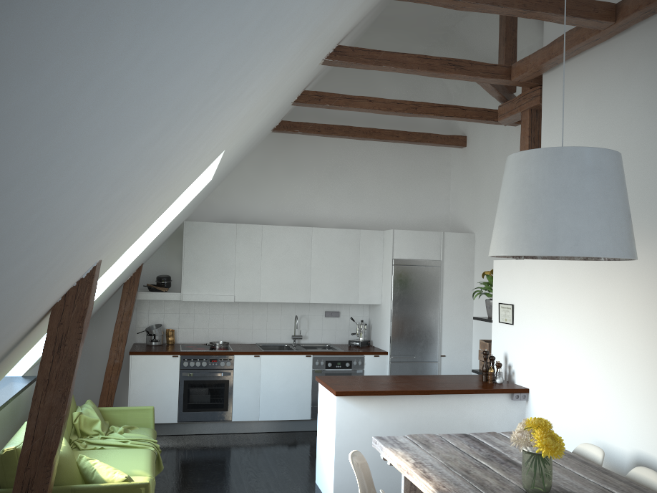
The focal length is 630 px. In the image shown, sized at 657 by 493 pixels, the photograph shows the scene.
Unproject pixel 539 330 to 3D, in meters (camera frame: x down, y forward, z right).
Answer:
(0.69, 5.21, 1.73)

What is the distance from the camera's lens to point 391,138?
25.9 feet

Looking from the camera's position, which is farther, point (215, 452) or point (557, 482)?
point (215, 452)

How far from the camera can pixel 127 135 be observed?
4.46ft

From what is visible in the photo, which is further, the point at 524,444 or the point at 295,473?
the point at 295,473

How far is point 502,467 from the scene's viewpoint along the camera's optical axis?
3547 millimetres

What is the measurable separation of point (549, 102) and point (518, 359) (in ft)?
7.18

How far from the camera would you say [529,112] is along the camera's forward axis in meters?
5.56

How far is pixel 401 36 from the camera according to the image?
784 cm

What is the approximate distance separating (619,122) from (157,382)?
16.8 feet

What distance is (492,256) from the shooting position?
3.14 metres

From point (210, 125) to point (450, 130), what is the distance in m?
6.63

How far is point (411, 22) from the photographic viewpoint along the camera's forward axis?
24.3ft

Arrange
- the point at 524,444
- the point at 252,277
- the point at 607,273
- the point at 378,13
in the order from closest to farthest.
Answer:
the point at 524,444
the point at 607,273
the point at 378,13
the point at 252,277

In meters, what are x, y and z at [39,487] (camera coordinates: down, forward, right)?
(1.05, 2.77, -1.26)

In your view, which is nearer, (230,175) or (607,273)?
(607,273)

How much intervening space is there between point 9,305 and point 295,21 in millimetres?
1242

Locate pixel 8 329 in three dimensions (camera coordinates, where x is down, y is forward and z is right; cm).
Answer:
(29, 221, -111)

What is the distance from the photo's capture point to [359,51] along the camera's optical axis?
5.03 m

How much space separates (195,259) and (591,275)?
435 centimetres

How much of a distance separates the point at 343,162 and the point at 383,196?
69 cm

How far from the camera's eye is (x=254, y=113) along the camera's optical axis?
11.9 ft

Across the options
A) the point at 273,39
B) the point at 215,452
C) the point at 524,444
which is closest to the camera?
the point at 273,39
